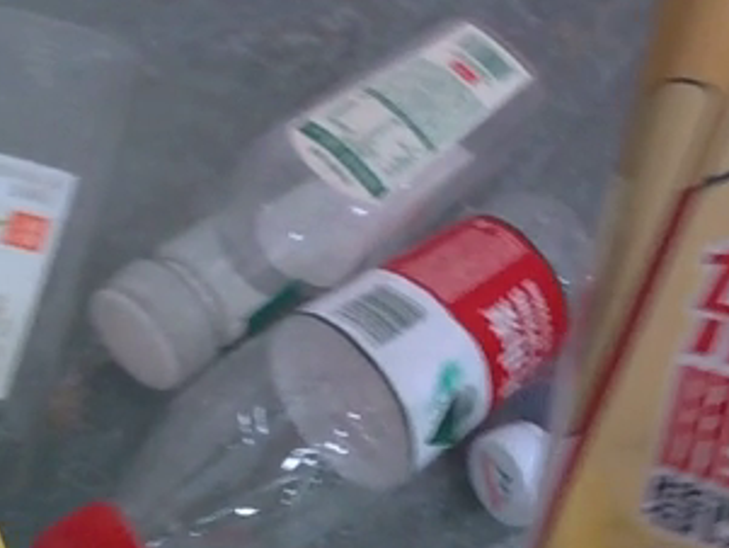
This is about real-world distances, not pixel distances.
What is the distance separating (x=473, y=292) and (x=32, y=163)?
148mm

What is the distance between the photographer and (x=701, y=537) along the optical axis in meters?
0.116

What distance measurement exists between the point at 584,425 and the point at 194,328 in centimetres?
19.8

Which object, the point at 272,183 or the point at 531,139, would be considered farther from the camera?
the point at 531,139

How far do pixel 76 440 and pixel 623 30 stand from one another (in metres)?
0.414

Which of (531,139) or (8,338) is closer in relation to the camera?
(8,338)

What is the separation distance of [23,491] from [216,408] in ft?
0.221

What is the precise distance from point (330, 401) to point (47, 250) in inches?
3.75

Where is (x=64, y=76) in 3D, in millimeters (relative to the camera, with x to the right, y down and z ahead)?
(-103, -68, 337)

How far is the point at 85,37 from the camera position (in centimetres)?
35.0

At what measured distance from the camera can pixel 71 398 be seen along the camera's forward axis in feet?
1.066

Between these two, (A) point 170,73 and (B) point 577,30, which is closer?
(A) point 170,73

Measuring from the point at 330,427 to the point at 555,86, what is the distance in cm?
29.5

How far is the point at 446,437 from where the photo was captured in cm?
31.5

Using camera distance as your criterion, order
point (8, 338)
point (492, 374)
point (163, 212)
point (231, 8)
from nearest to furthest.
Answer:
point (8, 338), point (492, 374), point (163, 212), point (231, 8)

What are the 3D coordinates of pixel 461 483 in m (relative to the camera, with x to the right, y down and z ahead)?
(0.036, 0.077, 0.353)

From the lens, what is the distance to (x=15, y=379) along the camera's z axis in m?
0.271

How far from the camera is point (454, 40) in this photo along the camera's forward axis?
0.393 metres

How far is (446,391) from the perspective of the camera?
30.8 cm

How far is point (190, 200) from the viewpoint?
1.271 feet

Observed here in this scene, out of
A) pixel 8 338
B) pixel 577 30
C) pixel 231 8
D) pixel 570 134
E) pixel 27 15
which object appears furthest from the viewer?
pixel 577 30

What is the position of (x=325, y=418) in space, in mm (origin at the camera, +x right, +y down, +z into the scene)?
(-11, 43, 290)

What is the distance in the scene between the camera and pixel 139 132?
399 millimetres
